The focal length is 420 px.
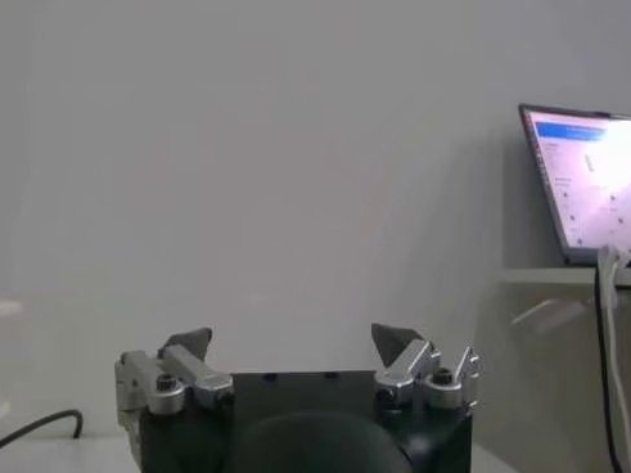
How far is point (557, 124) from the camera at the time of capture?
0.677m

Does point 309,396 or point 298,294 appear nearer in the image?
point 309,396

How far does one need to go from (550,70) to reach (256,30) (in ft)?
1.632

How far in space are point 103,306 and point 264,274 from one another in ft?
0.701

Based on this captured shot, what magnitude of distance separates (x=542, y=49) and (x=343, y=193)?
1.440ft

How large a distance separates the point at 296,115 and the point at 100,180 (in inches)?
11.15

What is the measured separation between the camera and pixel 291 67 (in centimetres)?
61.6

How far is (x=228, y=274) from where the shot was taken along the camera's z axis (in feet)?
1.864

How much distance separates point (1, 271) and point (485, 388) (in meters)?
0.688

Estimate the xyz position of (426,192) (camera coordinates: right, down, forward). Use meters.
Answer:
(0.165, -0.066, 0.656)

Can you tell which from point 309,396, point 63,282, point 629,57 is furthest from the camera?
point 629,57

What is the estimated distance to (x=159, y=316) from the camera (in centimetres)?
54.1

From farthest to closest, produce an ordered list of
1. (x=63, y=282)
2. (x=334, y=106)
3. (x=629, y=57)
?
(x=629, y=57) → (x=334, y=106) → (x=63, y=282)

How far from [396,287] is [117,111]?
458 mm

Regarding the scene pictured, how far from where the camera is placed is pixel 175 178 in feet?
1.837

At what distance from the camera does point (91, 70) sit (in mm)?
540

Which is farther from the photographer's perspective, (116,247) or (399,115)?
(399,115)

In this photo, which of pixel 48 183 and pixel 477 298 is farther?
pixel 477 298

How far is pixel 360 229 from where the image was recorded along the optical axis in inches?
24.51

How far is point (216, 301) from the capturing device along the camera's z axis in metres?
0.561

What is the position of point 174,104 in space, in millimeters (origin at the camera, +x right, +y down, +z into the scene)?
(-193, -179, 566)

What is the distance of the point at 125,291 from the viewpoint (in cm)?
53.2

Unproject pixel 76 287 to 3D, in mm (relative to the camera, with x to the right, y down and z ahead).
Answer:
(-307, 65, 517)
